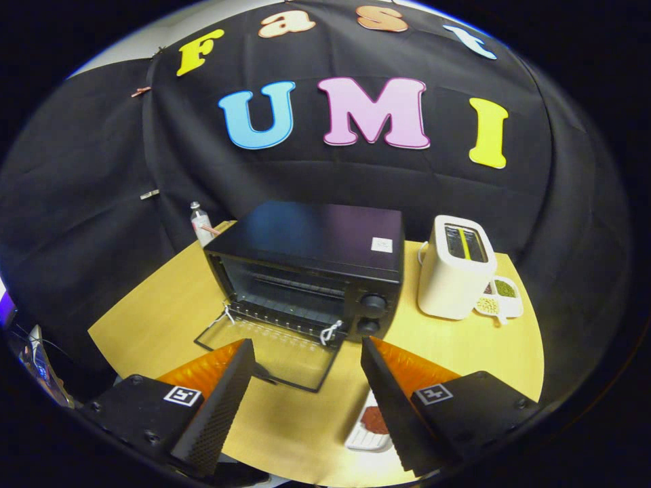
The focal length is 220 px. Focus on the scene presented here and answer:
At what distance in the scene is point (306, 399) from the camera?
0.259 meters

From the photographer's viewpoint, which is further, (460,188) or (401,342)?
(460,188)

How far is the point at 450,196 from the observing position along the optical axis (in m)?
0.670

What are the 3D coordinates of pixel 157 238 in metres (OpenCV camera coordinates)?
(-0.912, -0.048, 0.964)

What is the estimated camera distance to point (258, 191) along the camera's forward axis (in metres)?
0.857

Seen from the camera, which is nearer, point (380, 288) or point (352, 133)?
point (380, 288)

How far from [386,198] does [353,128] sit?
0.296m

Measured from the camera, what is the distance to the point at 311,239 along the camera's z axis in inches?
13.41

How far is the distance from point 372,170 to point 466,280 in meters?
0.517

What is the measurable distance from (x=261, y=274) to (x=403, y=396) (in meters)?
0.445

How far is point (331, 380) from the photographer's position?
0.289 m

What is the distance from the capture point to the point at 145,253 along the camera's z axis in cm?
90.4

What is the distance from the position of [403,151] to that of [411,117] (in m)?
0.141

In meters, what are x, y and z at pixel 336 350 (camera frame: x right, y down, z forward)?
(0.021, 0.205, 0.336)

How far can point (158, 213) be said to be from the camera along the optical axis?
94.9 cm

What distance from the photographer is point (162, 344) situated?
336 millimetres

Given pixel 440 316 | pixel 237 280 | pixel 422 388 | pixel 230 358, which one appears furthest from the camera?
pixel 237 280
